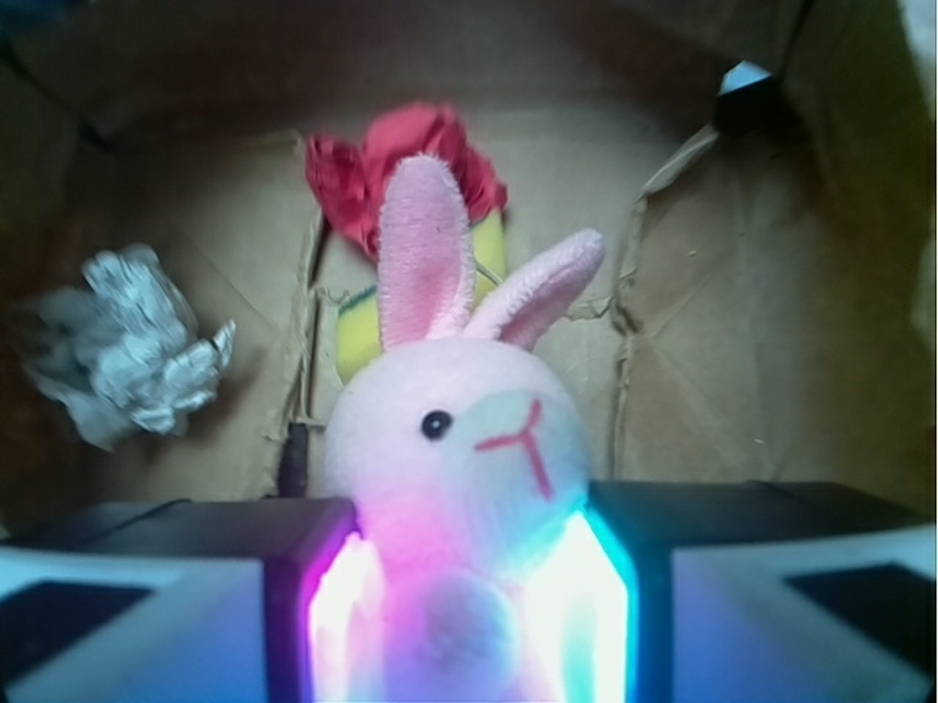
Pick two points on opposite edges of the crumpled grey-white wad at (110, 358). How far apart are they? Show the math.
Actual size ≈ 4.6 cm
Edges: (62, 403), (182, 293)
Apparent size = √((182 − 62)² + (403 − 293)²) = 163 px
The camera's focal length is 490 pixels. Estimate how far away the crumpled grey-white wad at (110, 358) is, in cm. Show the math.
Depth = focal length × actual size ÷ apparent size = 490 × 4.6 ÷ 163 = 13.8 cm
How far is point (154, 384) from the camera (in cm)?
13.8
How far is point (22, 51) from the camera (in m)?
0.123
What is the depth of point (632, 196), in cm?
17.4
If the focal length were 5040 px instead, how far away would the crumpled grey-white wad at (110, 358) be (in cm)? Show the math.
Depth = focal length × actual size ÷ apparent size = 5040 × 4.6 ÷ 163 = 142.2 cm
